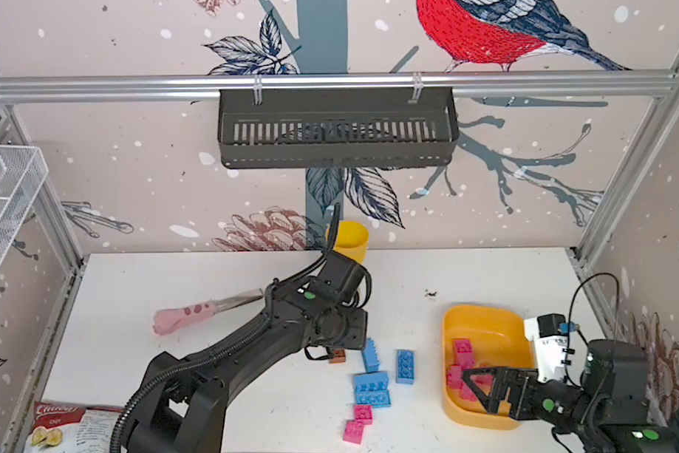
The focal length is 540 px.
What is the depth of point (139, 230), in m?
1.25
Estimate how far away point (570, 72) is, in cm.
96.4
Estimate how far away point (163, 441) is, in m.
0.56
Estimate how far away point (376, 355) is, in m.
1.05
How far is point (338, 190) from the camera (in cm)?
118.1
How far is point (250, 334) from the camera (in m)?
0.63
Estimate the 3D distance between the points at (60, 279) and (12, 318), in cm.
24.6
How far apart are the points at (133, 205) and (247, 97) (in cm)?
39.4
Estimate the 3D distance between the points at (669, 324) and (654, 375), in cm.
10.7
